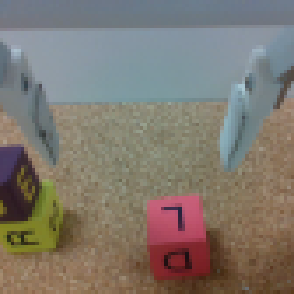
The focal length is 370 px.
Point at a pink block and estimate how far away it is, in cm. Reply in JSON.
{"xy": [180, 236], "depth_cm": 20.6}
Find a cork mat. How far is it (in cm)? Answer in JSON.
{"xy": [141, 176], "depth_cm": 29.5}
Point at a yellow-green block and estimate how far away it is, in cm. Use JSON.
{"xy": [33, 218], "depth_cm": 23.2}
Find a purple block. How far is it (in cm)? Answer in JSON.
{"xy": [19, 176], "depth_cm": 22.0}
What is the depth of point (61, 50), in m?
0.381
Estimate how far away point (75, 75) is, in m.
0.386
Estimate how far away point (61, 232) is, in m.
0.261
